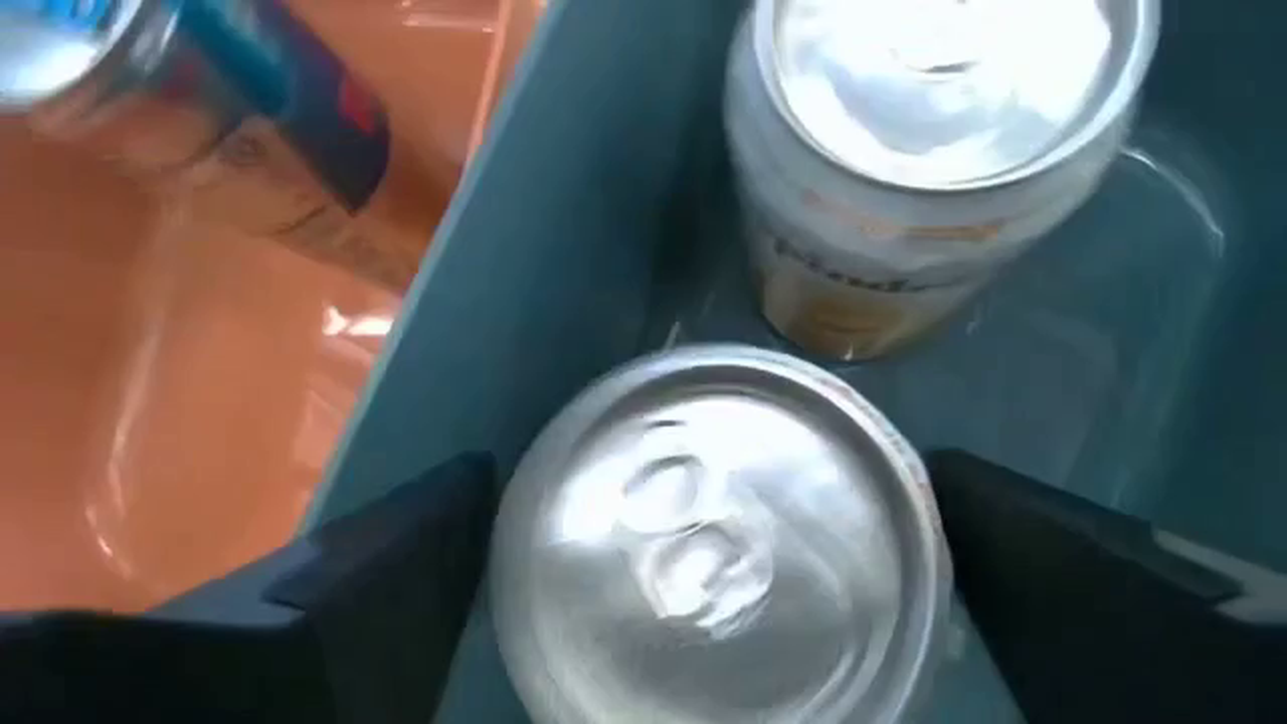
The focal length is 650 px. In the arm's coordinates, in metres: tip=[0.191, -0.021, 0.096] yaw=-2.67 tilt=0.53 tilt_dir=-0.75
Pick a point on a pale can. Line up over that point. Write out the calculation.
Pale can: pixel (930, 192)
Spot straight below the gripper: (719, 474)
Error right in the picture ≈ 0.033 m
Error up in the picture ≈ 0.042 m
Picture right, in the arm's axes = (cos(yaw), sin(yaw)) = (cos(-2.67), sin(-2.67)) = (-0.891, -0.454)
Picture up, in the arm's axes = (-sin(yaw), cos(yaw)) = (0.454, -0.891)
Move = error right · picture right + error up · picture up = 0.033 · (-0.891, -0.454) + 0.042 · (0.454, -0.891) = (-0.010, -0.052) m
Target = tip + move = (0.191, -0.021) + (-0.010, -0.052) = (0.181, -0.073) m
Distance to move = √((-0.010)² + (-0.052)²) = 0.053 m
Lined up already (within 0.02 m)? 0.053 ≥ 0.02, so no
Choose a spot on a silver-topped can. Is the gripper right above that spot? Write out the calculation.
Silver-topped can: pixel (714, 531)
Spot straight below the gripper: (719, 474)
Error right in the picture ≈ 0.001 m
Error up in the picture ≈ -0.007 m
Picture right, in the arm's axes = (cos(yaw), sin(yaw)) = (cos(-2.67), sin(-2.67)) = (-0.891, -0.454)
Picture up, in the arm's axes = (-sin(yaw), cos(yaw)) = (0.454, -0.891)
Move = error right · picture right + error up · picture up = 0.001 · (-0.891, -0.454) + (-0.007) · (0.454, -0.891) = (-0.004, 0.006) m
Target = tip + move = (0.191, -0.021) + (-0.004, 0.006) = (0.187, -0.015) m
Distance to move = √((-0.004)² + 0.006²) = 0.007 m
Lined up (within 0.02 m)? 0.007 < 0.02, so yes
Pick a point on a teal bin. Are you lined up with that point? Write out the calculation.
Teal bin: pixel (606, 224)
Spot straight below the gripper: (719, 474)
Error right in the picture ≈ -0.030 m
Error up in the picture ≈ 0.057 m
Picture right, in the arm's axes = (cos(yaw), sin(yaw)) = (cos(-2.67), sin(-2.67)) = (-0.891, -0.454)
Picture up, in the arm's axes = (-sin(yaw), cos(yaw)) = (0.454, -0.891)
Move = error right · picture right + error up · picture up = -0.030 · (-0.891, -0.454) + 0.057 · (0.454, -0.891) = (0.053, -0.037) m
Target = tip + move = (0.191, -0.021) + (0.053, -0.037) = (0.244, -0.058) m
Distance to move = √(0.053² + (-0.037)²) = 0.065 m
Lined up (within 0.02 m)? 0.065 ≥ 0.02, so no
